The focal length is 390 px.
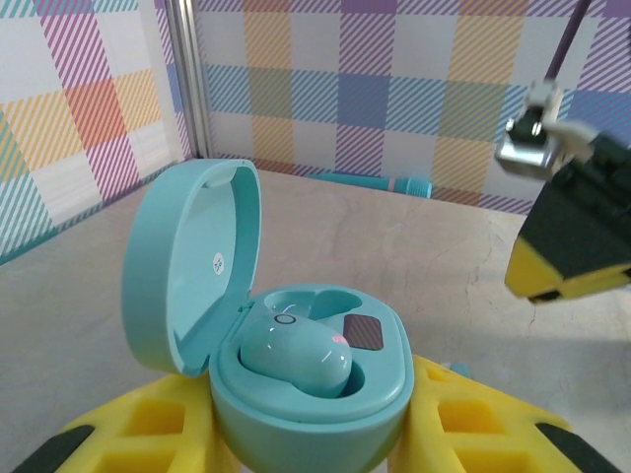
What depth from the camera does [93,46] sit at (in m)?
0.563

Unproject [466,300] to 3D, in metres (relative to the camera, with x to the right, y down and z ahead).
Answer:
(0.168, 0.067, 0.413)

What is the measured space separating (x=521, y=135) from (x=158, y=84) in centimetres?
63.4

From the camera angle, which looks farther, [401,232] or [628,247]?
[401,232]

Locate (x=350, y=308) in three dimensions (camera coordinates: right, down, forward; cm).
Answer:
(1.1, 1.9, 10.4)

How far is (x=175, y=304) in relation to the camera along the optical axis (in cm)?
7.7

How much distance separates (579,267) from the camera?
0.689 feet

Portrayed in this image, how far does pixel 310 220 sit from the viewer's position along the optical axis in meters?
0.557

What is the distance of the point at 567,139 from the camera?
0.843 ft

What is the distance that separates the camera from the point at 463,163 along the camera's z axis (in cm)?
64.6

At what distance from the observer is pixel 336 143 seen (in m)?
0.717

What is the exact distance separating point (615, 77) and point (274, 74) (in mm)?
515

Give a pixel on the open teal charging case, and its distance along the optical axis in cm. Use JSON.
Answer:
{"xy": [297, 395], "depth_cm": 6.1}

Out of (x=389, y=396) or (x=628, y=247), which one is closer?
(x=389, y=396)

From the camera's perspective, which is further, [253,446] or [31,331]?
[31,331]

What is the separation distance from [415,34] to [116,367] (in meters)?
0.588

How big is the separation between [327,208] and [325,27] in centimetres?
30.0

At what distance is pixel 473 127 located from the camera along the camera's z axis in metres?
0.613
